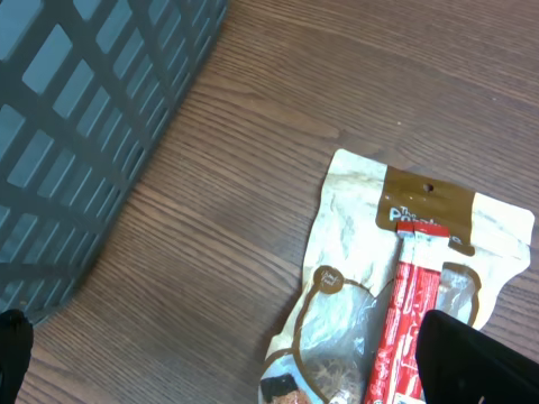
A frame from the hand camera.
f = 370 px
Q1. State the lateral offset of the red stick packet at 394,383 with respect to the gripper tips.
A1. 11.4cm to the right

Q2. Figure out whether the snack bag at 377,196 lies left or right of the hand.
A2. right

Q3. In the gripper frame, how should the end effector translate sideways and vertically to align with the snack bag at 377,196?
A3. 12.8cm to the right; 5.1cm down

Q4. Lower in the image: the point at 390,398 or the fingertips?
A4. the point at 390,398

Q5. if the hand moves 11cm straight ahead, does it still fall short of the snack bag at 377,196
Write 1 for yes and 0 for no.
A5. 1

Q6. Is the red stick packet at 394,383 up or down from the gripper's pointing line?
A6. down

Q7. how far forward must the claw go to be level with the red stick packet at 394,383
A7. about 8.8cm

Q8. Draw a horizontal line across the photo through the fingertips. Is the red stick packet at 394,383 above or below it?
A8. below

